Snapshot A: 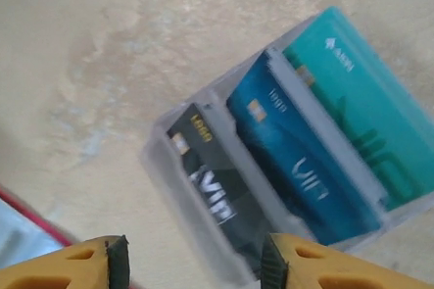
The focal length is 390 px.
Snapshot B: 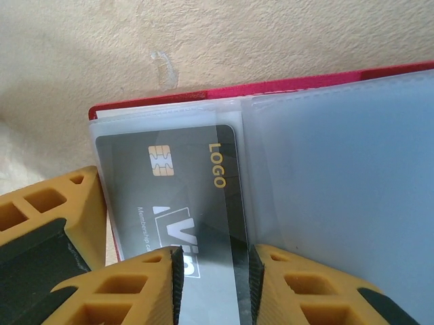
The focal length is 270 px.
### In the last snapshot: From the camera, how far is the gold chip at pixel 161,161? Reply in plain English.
Around 9.1 cm.

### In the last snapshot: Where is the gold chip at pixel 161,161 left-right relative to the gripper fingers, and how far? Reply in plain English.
1.9 cm left or so.

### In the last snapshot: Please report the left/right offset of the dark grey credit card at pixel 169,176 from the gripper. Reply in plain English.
Approximately 1.6 cm left.

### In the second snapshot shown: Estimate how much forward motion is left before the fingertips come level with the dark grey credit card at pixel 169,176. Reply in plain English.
The dark grey credit card at pixel 169,176 is 1.0 cm ahead.

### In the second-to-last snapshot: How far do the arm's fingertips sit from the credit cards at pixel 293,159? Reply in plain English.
Approximately 10.0 cm.

